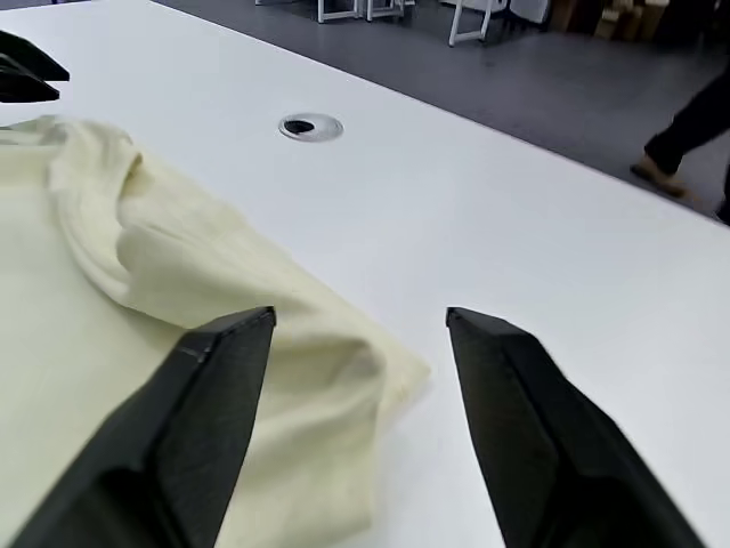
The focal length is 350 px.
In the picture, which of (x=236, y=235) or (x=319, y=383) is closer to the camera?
(x=319, y=383)

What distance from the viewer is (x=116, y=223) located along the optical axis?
203mm

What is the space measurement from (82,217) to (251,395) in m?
0.192

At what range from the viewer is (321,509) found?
116mm

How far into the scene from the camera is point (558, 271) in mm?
215

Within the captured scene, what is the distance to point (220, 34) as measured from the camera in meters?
0.516

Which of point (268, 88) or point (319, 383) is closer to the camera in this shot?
point (319, 383)

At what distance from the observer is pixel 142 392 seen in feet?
0.199

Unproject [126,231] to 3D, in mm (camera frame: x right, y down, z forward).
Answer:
(-129, -34, 187)

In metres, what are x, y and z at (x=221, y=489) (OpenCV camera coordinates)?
(-0.029, 0.040, 0.070)

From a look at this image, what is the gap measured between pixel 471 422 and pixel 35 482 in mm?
139

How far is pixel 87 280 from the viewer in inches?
6.75

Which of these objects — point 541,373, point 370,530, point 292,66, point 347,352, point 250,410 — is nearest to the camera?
point 541,373

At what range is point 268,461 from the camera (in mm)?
122

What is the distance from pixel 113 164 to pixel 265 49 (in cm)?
34.1

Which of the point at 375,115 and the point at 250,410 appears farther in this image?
the point at 375,115

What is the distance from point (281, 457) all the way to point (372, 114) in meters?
0.336

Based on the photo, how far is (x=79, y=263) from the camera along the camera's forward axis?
179 mm

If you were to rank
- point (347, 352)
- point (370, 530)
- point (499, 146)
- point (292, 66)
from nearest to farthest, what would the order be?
point (370, 530) → point (347, 352) → point (499, 146) → point (292, 66)

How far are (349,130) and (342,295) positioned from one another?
0.210 meters

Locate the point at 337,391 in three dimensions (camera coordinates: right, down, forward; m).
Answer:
(-0.011, 0.039, 0.140)

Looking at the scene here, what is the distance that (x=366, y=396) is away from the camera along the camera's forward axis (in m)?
0.138

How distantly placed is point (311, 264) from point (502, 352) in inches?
5.81
